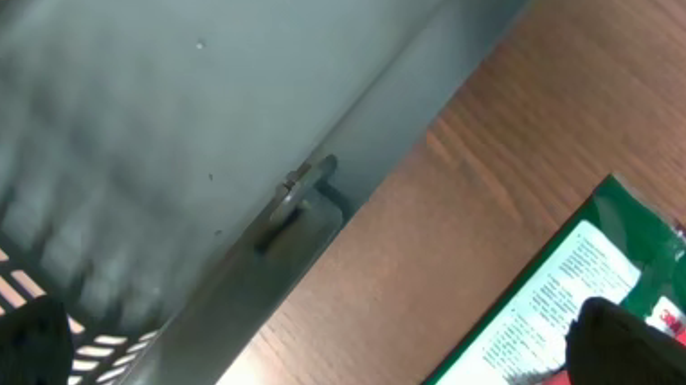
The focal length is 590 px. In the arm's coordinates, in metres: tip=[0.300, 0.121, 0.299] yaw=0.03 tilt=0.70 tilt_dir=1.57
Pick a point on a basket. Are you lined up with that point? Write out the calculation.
Basket: at (121, 17)
Spot straight below the gripper: (300, 282)
Error right in the picture ≈ -0.133 m
Error up in the picture ≈ 0.185 m
Picture right, in the arm's axes = (cos(yaw), sin(yaw)) = (cos(0.03), sin(0.03)) = (1.000, 0.030)
Picture up, in the arm's axes = (-sin(yaw), cos(yaw)) = (-0.030, 1.000)
Move = error right × picture right + error up × picture up = -0.133 × (1.000, 0.030) + 0.185 × (-0.030, 1.000) = (-0.139, 0.181) m
Target = tip + move = (0.300, 0.121) + (-0.139, 0.181) = (0.161, 0.302) m
Distance to move = √((-0.139)² + 0.181²) = 0.228 m
Lined up (within 0.02 m)? 0.228 ≥ 0.02, so no
